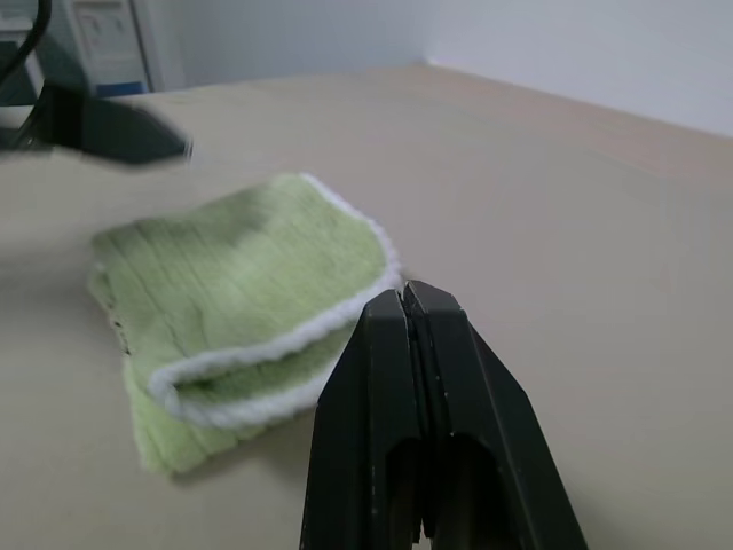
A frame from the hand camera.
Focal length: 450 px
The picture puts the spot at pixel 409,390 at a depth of 63 mm.
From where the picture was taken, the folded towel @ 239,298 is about 203 mm away.
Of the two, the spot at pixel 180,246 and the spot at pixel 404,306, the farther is the spot at pixel 180,246.
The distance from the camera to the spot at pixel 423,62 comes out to 869 mm.
